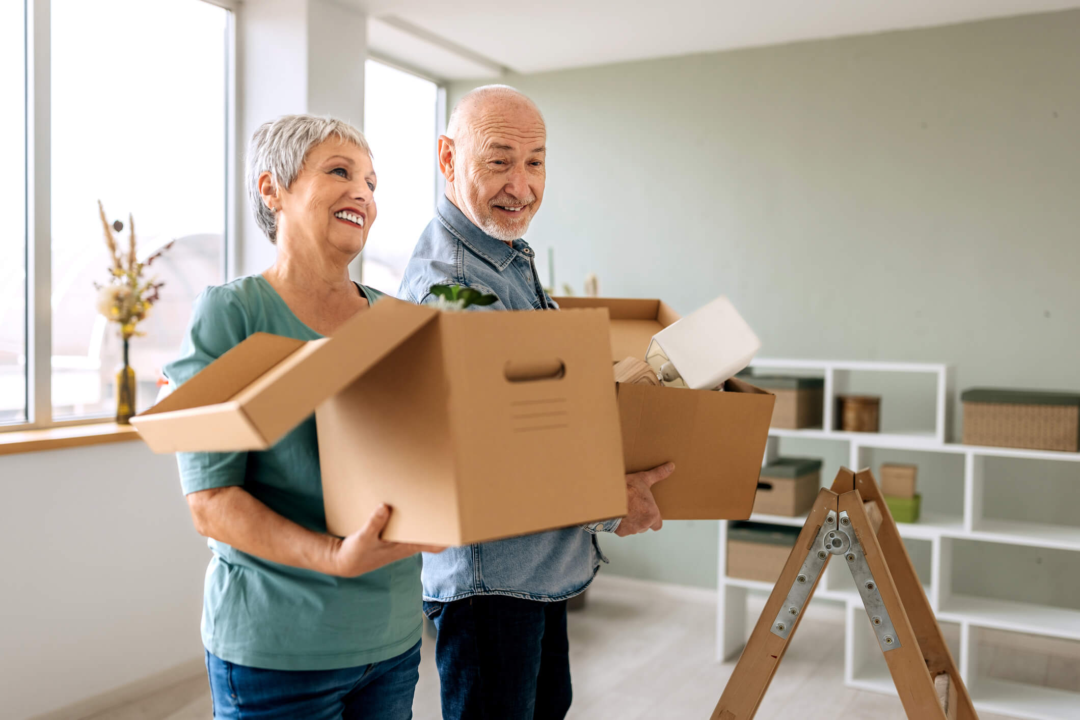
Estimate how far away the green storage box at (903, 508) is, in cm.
311.1
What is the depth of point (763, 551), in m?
3.316
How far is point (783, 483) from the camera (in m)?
3.270
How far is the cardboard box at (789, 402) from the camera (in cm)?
326.0
